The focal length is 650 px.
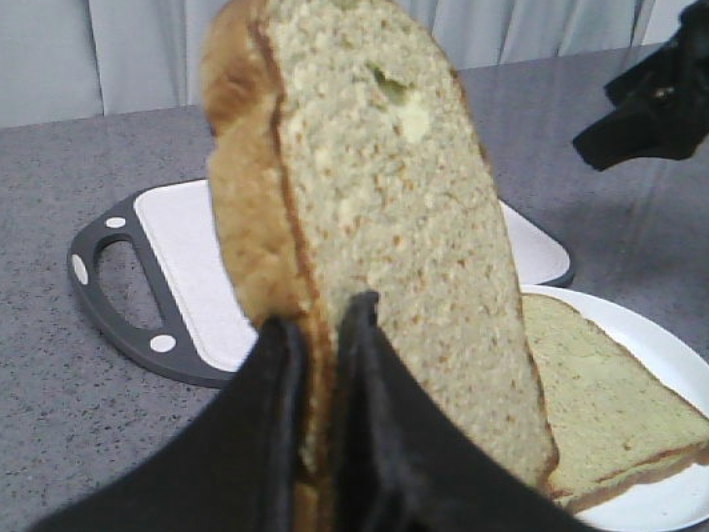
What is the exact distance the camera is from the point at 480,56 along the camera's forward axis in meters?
0.90

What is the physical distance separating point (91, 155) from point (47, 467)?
35.6 cm

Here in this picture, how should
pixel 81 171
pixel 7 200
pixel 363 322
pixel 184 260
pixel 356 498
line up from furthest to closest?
pixel 81 171, pixel 7 200, pixel 184 260, pixel 363 322, pixel 356 498

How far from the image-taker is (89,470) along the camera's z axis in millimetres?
340

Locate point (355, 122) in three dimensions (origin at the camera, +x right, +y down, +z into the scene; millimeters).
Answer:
(0, -30, 135)

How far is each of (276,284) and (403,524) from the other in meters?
0.05

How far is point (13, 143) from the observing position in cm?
62.1

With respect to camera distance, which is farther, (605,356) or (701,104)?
(605,356)

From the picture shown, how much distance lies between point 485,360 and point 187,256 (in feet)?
1.13

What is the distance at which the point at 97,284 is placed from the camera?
431mm

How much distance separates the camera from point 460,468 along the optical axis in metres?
0.08

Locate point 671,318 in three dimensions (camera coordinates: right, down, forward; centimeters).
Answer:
(22.4, 3.6, 47.9)

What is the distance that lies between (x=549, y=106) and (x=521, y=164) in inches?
6.95

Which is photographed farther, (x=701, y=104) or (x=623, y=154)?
(x=623, y=154)

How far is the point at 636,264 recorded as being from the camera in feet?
1.75

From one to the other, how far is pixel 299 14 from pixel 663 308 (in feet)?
1.44

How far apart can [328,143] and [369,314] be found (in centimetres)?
3.4

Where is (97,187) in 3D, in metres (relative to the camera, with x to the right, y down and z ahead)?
(-0.226, -0.069, 0.566)

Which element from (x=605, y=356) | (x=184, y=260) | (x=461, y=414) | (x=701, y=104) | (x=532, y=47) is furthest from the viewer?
(x=532, y=47)

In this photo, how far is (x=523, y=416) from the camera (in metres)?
0.20

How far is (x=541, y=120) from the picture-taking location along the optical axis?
762 mm

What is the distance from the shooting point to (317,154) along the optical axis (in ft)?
0.40
